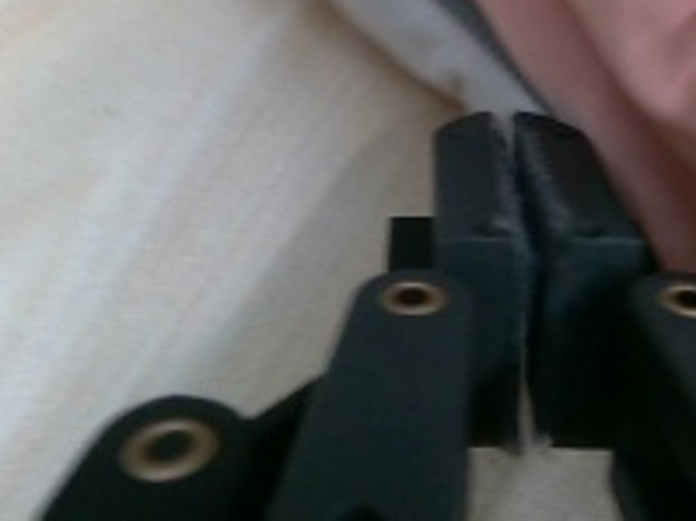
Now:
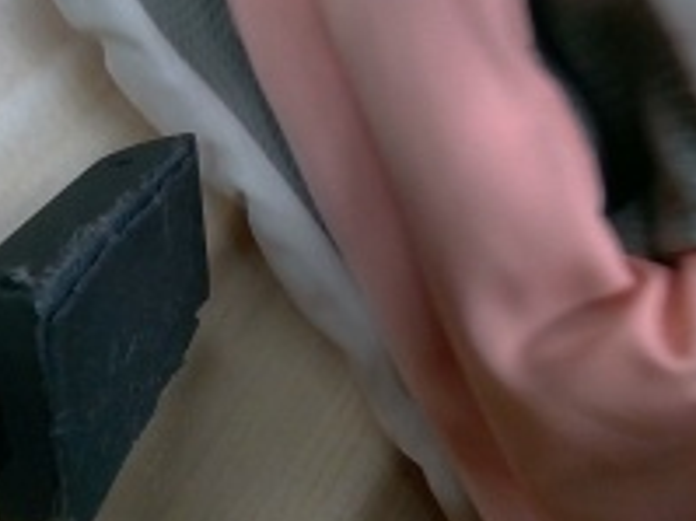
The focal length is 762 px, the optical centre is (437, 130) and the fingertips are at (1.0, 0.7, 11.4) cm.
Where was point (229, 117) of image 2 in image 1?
[435, 7]
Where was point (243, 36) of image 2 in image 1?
out of view
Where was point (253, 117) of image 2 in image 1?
[454, 1]
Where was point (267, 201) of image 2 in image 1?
[476, 75]
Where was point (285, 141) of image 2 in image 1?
[482, 15]
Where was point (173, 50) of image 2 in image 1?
out of view
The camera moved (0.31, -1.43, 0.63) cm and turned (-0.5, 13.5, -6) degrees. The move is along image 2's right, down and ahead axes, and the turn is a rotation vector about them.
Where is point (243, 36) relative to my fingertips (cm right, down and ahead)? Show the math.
In image 1: out of view, so can't triangulate
Estimated depth ≈ 8.9 cm
Right of the camera = (x - centre x) * depth / focal length = (243 - 437) * 8.9 / 762 = -2.3 cm
Down from the camera = (y - centre y) * depth / focal length = (36 - 130) * 8.9 / 762 = -1.1 cm
Offset = (right, down, depth) - fingertips = (-2.3, -1.1, 8.9) - (1.0, 0.7, 11.4) = (-3.3, -1.8, -2.5) cm
Between the fingers? no
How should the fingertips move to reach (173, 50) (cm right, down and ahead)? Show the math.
In image 1: out of view, so can't triangulate
Estimated depth ≈ 8.7 cm
Right of the camera = (x - centre x) * depth / focal length = (173 - 437) * 8.7 / 762 = -3.0 cm
Down from the camera = (y - centre y) * depth / focal length = (50 - 130) * 8.7 / 762 = -0.9 cm
Offset = (right, down, depth) - fingertips = (-3.0, -0.9, 8.7) - (1.0, 0.7, 11.4) = (-4.0, -1.6, -2.7) cm
Between the fingers? no
